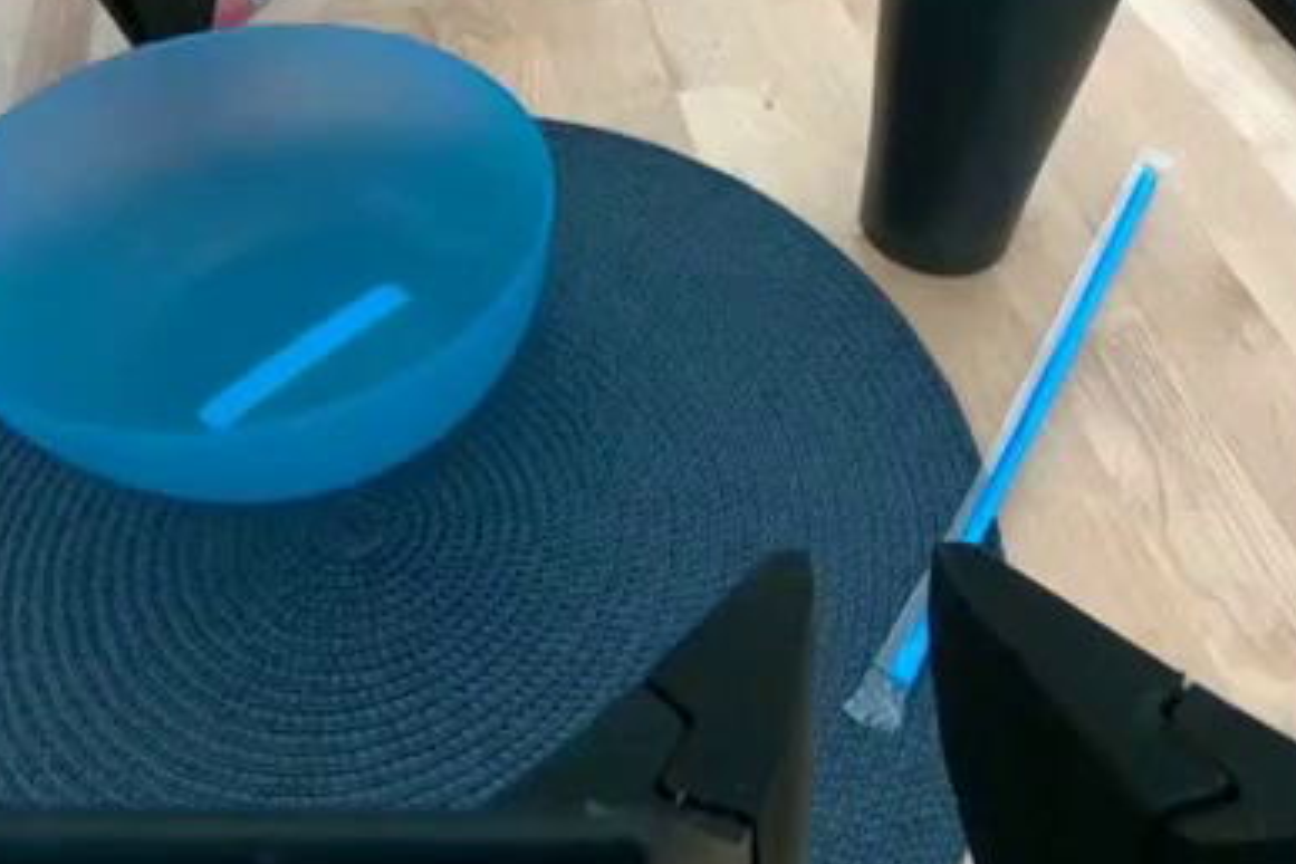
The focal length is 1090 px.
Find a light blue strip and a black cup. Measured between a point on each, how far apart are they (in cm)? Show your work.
Light blue strip: at (380, 299), depth ≈ 37.0 cm
Black cup: at (962, 108), depth ≈ 34.2 cm
Gap across the image ≈ 20.2 cm
Depth gap = 37.0 - 34.2 = 2.8 cm
Total distance = sqrt(gap across the image^2 + depth gap^2) = sqrt(20.2^2 + 2.8^2) = 20.4 cm
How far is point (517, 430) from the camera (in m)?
0.342
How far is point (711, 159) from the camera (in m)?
0.433
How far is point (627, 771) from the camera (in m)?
0.061
